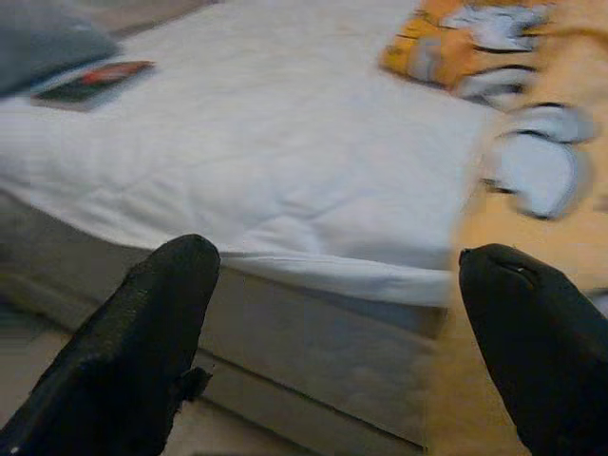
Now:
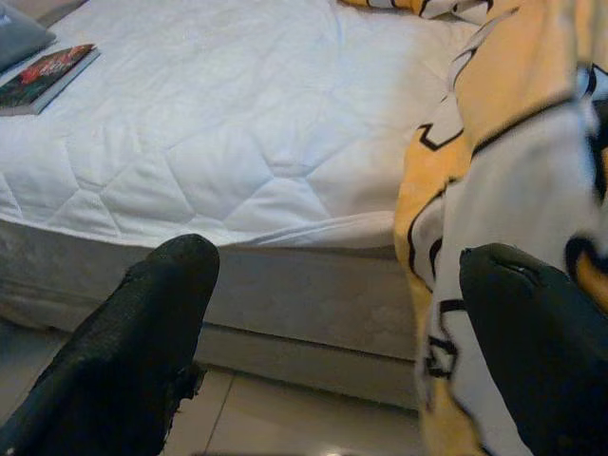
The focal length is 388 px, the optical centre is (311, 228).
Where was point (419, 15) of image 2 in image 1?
[450, 93]
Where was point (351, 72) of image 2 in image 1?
[377, 133]
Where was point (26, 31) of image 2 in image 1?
[97, 41]
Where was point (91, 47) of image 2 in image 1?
[151, 64]
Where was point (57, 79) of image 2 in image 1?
[111, 86]
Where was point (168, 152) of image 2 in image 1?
[190, 170]
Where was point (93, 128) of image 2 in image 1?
[129, 135]
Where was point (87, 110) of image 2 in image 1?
[129, 118]
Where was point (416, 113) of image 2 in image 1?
[428, 184]
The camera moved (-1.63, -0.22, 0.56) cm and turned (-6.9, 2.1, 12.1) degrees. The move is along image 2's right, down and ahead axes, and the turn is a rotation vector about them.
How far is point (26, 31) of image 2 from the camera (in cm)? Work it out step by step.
In image 1: (97, 41)
Lens distortion: small
With the camera's turn undone = (97, 41) rotated by (6.9, -2.1, -12.1) degrees = (21, 31)
Parallax in x = 21 − 26 = -5 px, too small to triangulate
Depth ≈ 77.9 cm
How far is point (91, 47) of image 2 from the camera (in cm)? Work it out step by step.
In image 1: (151, 64)
Lens distortion: small
With the camera's turn undone = (151, 64) rotated by (6.9, -2.1, -12.1) degrees = (86, 45)
Parallax in x = 86 − 91 = -5 px, too small to triangulate
Depth ≈ 71.9 cm
